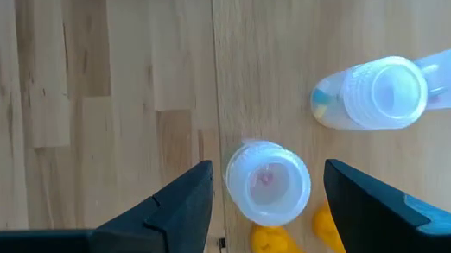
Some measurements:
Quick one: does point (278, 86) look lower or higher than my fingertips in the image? higher
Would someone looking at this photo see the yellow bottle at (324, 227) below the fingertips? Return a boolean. true
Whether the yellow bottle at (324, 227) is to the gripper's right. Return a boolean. true
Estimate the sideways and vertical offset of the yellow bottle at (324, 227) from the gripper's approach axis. 3.6cm to the right; 6.3cm down
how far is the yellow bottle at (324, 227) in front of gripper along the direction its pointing about 4.1cm
